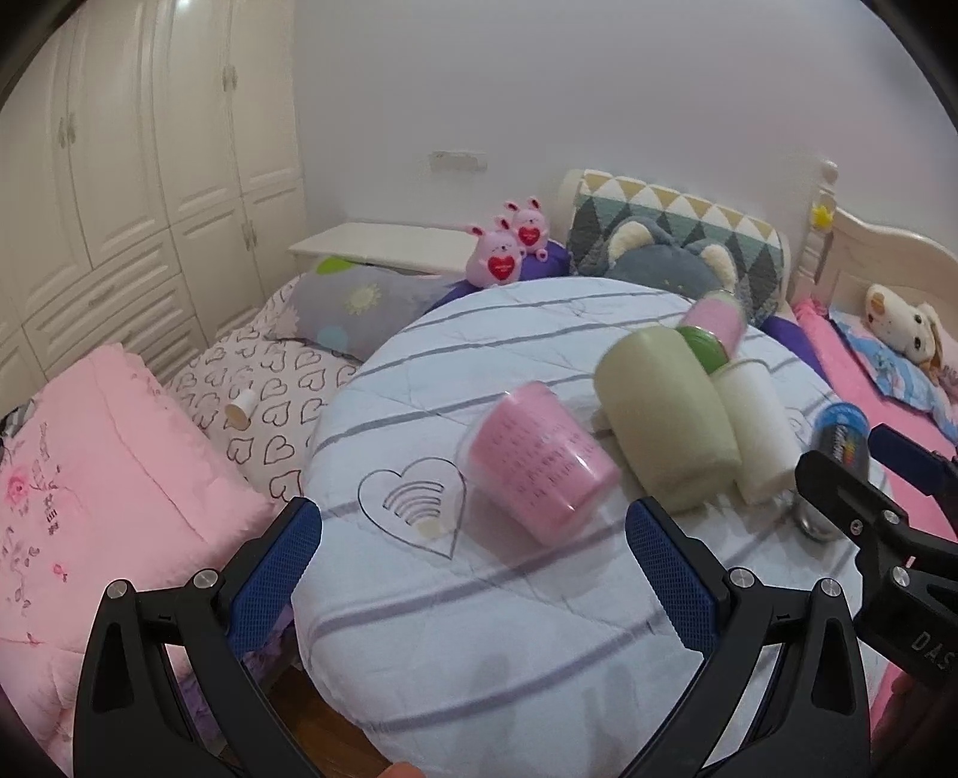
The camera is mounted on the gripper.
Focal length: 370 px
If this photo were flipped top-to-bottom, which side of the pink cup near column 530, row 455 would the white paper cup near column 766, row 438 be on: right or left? Right
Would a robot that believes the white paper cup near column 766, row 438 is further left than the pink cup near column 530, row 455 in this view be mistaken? Yes
